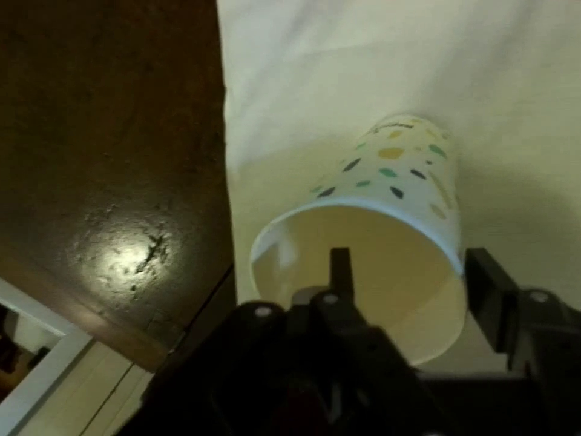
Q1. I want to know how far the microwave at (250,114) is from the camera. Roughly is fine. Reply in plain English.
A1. I don't see a microwave.

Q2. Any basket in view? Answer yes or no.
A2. No.

